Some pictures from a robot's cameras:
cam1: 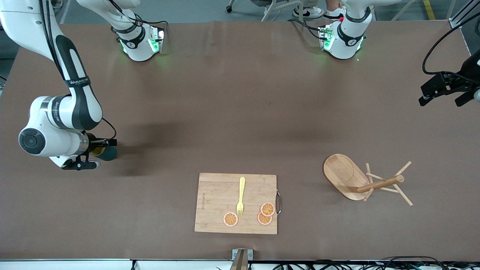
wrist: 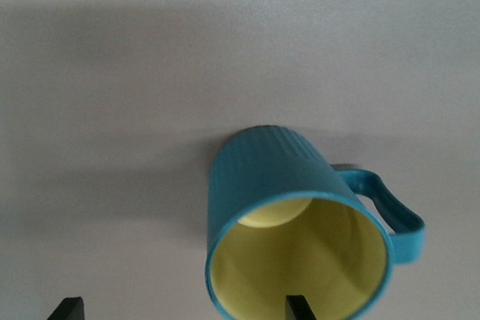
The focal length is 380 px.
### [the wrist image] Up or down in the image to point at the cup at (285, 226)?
Up.

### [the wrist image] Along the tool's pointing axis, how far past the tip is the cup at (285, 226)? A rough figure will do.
4 inches.

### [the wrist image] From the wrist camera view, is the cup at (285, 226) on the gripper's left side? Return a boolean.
False

